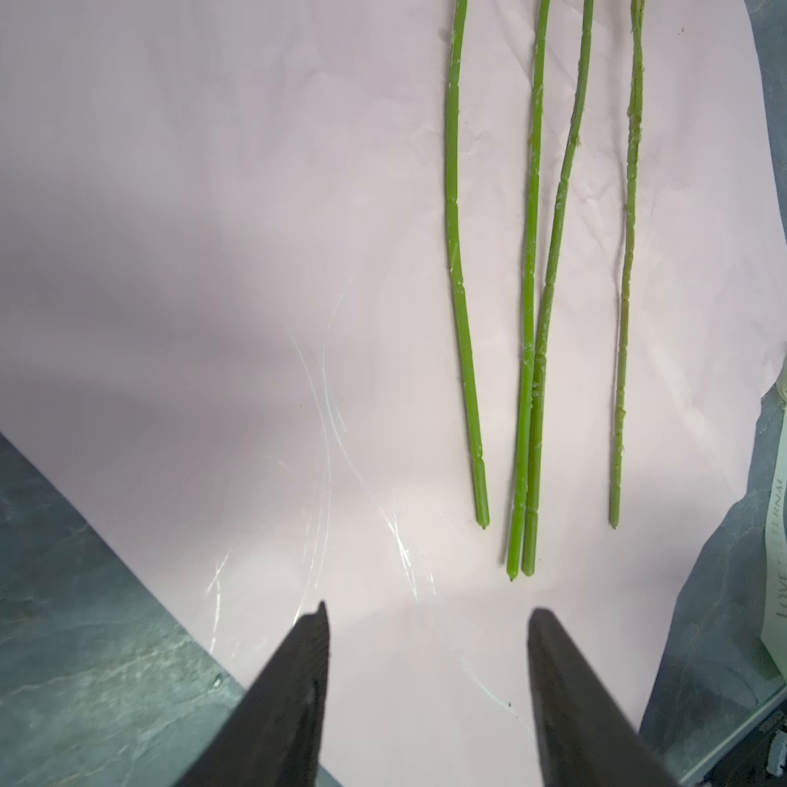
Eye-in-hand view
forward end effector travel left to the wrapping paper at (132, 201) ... 84mm
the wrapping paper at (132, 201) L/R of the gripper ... Left
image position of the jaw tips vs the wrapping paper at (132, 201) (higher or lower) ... Lower
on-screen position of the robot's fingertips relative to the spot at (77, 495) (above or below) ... Below
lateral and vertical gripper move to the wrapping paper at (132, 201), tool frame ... Left: 85mm and up: 75mm
